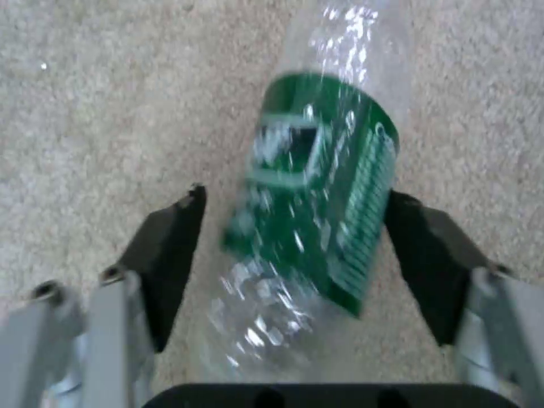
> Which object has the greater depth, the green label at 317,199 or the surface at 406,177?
The surface at 406,177.
